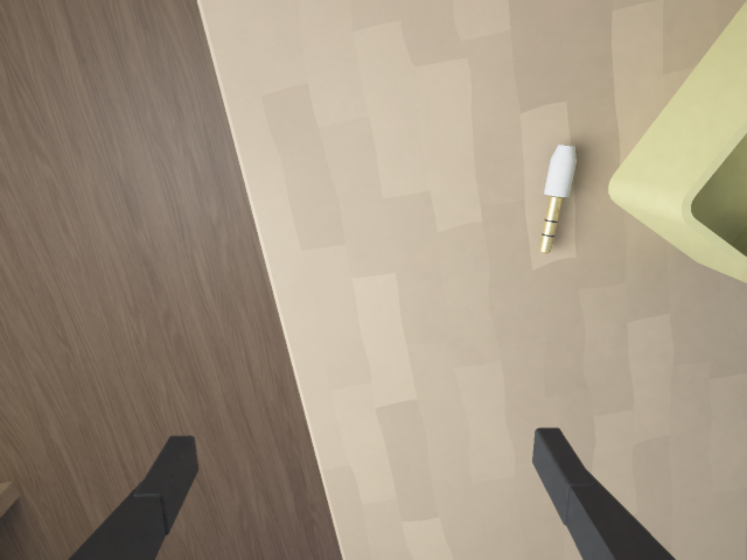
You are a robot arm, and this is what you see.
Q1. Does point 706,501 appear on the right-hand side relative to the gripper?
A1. Yes

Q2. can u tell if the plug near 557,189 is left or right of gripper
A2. right

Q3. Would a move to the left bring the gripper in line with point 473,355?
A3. No

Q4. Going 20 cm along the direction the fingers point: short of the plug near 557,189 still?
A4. No

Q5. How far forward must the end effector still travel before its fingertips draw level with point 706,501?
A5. Looks like 0.133 m.

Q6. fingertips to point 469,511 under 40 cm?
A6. Yes

